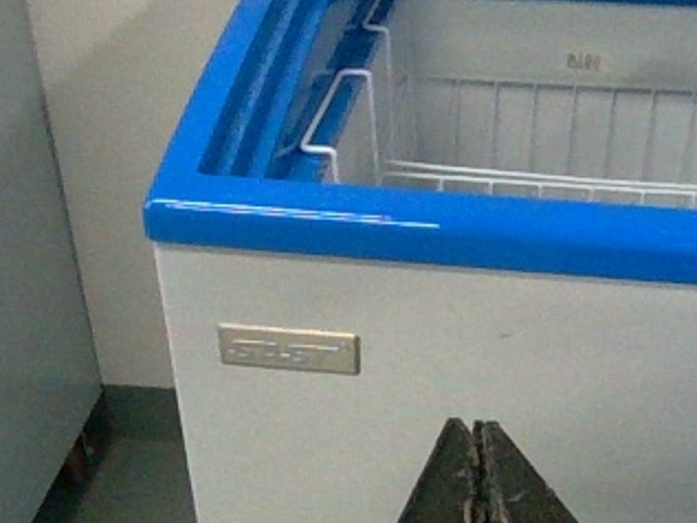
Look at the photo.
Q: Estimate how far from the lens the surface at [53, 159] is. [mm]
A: 1049 mm or so.
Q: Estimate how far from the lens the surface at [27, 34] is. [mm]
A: 961 mm or so.
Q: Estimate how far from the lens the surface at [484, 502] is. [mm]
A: 82 mm or so.
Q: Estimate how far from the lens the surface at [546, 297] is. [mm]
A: 390 mm or so.
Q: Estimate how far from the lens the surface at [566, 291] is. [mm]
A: 387 mm or so.
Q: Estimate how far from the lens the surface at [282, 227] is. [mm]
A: 392 mm or so.
